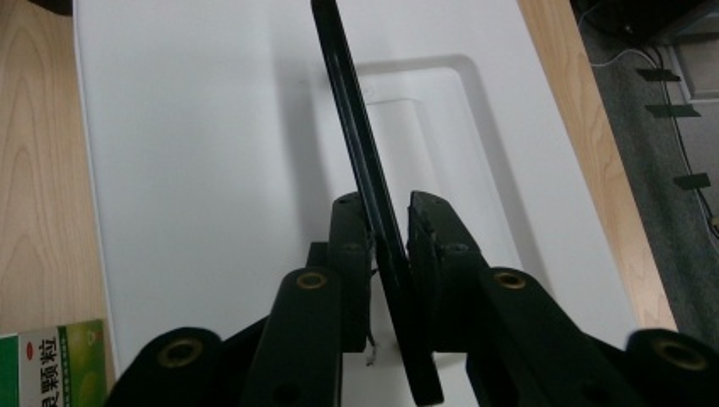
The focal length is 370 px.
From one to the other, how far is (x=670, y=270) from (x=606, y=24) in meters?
0.834

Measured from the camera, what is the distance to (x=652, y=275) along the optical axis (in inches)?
12.47

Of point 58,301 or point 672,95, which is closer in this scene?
point 58,301

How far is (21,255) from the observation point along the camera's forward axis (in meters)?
0.228

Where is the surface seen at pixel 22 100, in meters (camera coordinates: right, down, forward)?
(-0.228, -0.069, 0.248)

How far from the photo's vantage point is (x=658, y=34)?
1153 millimetres

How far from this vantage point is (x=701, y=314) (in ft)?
3.592

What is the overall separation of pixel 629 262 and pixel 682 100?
1375mm

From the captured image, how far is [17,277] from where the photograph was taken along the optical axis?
22.5cm

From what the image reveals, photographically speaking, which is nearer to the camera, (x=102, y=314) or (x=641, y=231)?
(x=102, y=314)

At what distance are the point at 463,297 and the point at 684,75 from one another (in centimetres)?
173.8

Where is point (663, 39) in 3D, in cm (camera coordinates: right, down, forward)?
(99.3, -53.2, 119.2)

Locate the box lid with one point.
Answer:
(185, 153)

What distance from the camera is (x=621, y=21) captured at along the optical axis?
1228mm

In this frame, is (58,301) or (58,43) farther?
(58,43)

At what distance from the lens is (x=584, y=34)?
4.081 feet

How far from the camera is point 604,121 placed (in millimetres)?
347
